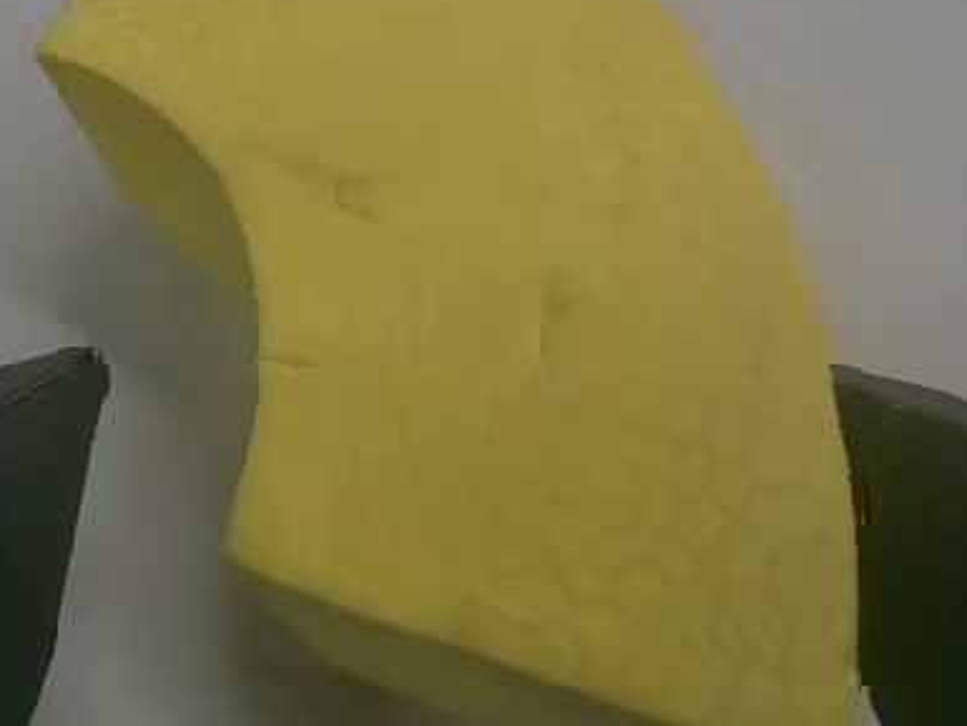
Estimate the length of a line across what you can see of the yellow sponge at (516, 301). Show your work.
Real size ≈ 4.5 cm
Endpoints: (259, 400), (780, 201)
Apparent size = √((780 - 259)² + (400 - 201)²) = 558 px
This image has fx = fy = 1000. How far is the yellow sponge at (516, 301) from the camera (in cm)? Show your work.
Distance = focal length · real size / apparent size = 1000 · 4.5 / 558 = 8.1 cm
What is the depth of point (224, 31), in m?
0.093
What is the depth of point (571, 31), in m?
0.090
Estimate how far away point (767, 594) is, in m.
0.069
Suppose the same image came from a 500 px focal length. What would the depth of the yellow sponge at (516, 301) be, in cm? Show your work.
Distance = focal length · real size / apparent size = 500 · 4.5 / 558 = 4.0 cm
